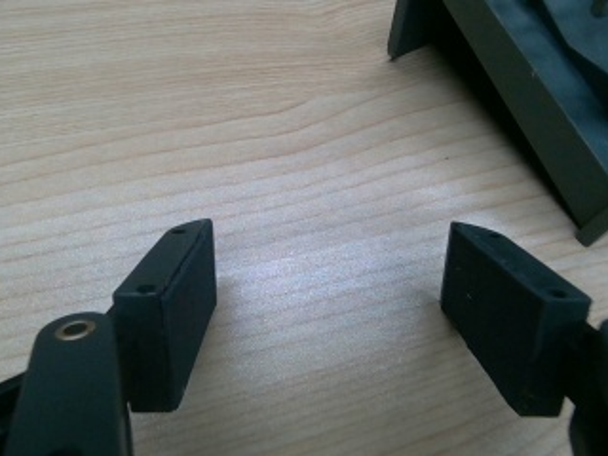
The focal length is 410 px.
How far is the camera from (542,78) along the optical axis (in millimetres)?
112

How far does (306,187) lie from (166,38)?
88 millimetres

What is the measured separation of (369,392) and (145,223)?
7.6 centimetres

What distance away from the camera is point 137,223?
117 mm

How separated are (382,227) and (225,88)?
0.075 meters

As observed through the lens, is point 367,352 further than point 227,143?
No

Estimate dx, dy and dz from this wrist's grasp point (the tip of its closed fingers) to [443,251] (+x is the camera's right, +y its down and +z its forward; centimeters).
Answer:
(3.3, 0.0, 0.4)

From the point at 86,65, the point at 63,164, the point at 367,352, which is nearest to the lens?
the point at 367,352

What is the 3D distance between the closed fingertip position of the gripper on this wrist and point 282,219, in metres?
0.017

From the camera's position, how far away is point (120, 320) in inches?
2.48

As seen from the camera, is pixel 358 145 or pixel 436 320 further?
pixel 358 145

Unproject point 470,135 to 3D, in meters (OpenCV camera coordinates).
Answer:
(0.055, -0.031, 0.139)

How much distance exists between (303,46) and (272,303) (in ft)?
0.338

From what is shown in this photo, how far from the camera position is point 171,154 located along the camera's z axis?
13.0 centimetres

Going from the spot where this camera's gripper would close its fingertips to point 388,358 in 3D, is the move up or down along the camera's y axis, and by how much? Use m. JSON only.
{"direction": "down", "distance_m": 0.026}

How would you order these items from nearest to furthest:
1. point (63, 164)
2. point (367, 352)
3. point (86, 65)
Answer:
point (367, 352), point (63, 164), point (86, 65)

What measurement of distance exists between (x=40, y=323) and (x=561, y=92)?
15.0cm

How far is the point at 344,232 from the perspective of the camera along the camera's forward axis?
4.67 inches

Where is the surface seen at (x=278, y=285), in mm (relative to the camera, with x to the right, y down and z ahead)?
(-7, 15, 110)

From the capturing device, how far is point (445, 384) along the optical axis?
0.100 metres

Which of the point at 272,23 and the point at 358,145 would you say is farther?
the point at 272,23

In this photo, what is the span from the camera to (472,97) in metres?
0.147

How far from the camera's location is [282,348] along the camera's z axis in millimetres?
102

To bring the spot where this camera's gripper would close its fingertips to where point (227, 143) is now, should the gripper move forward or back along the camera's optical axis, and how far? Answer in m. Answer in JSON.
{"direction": "forward", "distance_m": 0.020}

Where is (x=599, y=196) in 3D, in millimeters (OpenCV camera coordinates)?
(78, -8, 111)

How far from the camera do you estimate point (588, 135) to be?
4.34 inches

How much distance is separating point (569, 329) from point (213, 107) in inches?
4.70
